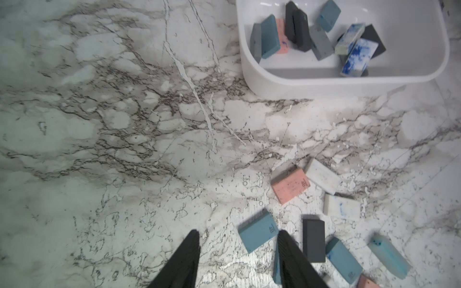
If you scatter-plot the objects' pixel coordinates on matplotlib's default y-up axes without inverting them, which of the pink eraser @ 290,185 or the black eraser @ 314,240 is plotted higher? the black eraser
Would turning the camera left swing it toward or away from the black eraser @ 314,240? away from
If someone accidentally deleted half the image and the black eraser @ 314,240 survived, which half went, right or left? left
